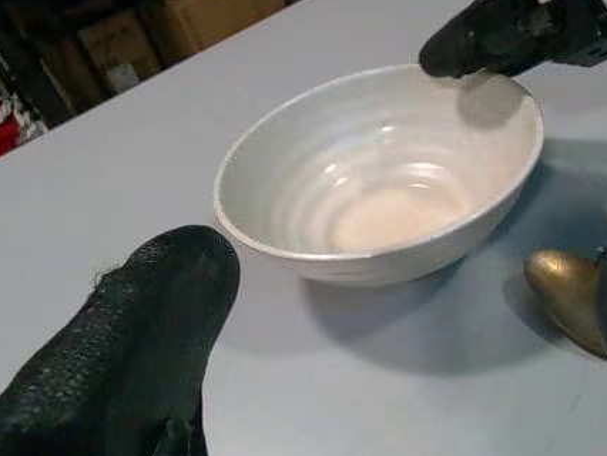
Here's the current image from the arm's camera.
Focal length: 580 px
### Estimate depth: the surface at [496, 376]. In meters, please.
Approx. 0.223 meters.

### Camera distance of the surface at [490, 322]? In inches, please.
Approx. 9.5 inches.

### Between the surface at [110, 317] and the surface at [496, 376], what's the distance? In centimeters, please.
Approx. 18.9 centimeters.

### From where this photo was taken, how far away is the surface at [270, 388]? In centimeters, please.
Approx. 25.3 centimeters.

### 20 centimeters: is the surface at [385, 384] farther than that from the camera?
Yep.

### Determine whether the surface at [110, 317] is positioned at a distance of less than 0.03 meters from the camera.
Nope.

